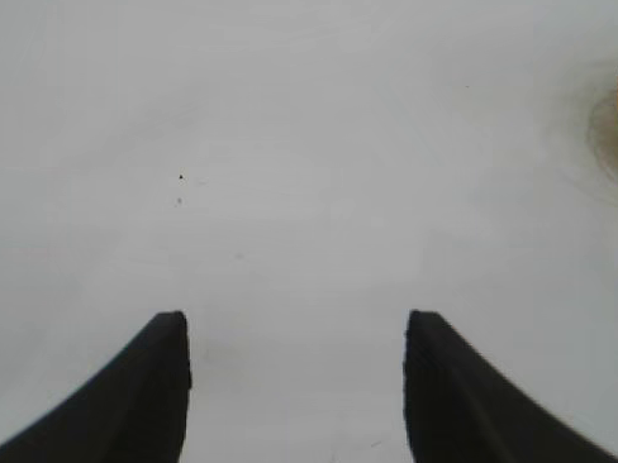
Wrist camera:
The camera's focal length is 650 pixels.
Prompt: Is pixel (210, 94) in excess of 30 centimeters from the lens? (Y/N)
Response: Y.

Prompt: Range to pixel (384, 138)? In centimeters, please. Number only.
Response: 44.3

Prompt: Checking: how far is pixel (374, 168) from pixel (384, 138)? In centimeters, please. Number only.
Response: 2.8

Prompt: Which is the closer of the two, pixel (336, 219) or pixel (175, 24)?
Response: pixel (336, 219)

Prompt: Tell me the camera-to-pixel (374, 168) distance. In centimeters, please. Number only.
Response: 42.8

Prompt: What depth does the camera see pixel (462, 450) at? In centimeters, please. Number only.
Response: 9.0

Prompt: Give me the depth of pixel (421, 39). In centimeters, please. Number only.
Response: 49.7

